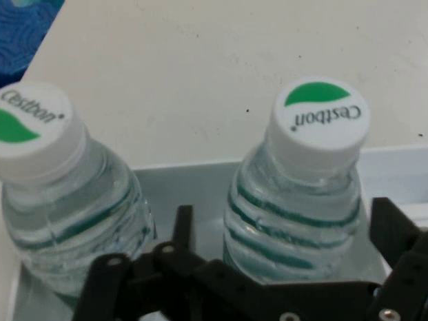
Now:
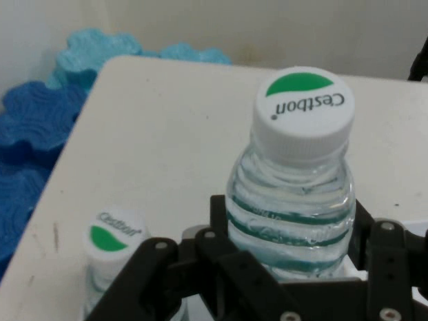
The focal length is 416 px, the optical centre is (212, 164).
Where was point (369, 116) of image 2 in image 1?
[389, 35]
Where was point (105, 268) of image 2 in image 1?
[8, 169]
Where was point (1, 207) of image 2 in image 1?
out of view
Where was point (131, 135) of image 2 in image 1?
[108, 55]
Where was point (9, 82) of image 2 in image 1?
out of view
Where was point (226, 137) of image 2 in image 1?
[219, 58]
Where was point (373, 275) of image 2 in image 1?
on the gripper
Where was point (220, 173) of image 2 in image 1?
[210, 99]
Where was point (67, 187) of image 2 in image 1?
hidden
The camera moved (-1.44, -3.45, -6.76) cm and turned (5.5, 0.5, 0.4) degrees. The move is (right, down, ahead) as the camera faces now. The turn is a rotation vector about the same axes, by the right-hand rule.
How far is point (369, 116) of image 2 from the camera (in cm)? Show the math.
In image 1: (389, 35)
Lens distortion: small
With the camera's turn undone = (389, 35) rotated by (-5.5, -0.5, -0.4) degrees = (380, 77)
Parallax in y = 77 − 116 = -39 px
Pixels from centre = 77 − 164 = -87 px
Depth = (focal length × move down − pixels from centre × move ahead) / parallax = (416 × (-3.45) − (-87) × (-6.76)) / (-39) = (-1435.2 − 588.12) / (-39) = -2023.32 / (-39) = 51.9 cm
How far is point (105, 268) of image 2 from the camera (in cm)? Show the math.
In image 1: (8, 169)
Lens distortion: small
With the camera's turn undone = (8, 169) rotated by (-5.5, -0.5, -0.4) degrees = (2, 211)
Parallax in x = 2 − 105 = -103 px
Pixels from centre = 2 − 212 = -210 px
Depth = (focal length × move right − pixels from centre × move ahead) / parallax = (416 × (-1.44) − (-210) × (-6.76)) / (-103) = (-599.04 − 1419.6) / (-103) = -2018.64 / (-103) = 19.6 cm
